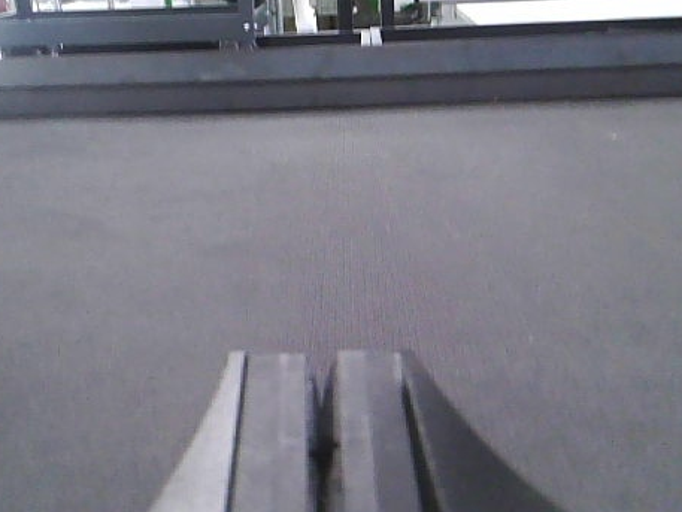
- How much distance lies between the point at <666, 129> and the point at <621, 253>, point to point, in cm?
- 34.9 cm
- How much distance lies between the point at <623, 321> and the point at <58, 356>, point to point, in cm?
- 33.4 cm
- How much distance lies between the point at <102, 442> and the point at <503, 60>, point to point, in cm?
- 74.2 cm
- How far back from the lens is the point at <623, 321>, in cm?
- 45.0 cm
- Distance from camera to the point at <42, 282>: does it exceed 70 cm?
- no
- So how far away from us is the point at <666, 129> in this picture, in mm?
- 816 mm
